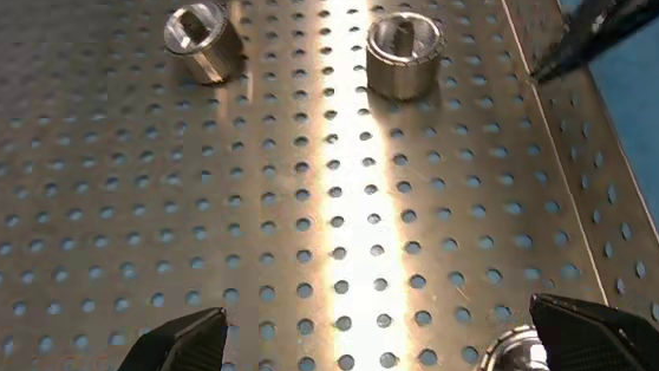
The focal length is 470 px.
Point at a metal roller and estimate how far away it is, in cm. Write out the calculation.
Position in the image: (406, 40)
Edges: (405, 12), (405, 99)
Apparent size = 99 − 12 = 87 px
Actual size ≈ 4.1 cm
Distance from the camera = focal length × actual size / apparent size = 470 × 4.1 / 87 = 22.1 cm
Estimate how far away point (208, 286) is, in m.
0.19
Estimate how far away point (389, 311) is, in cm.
17.9
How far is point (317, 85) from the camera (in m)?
0.23
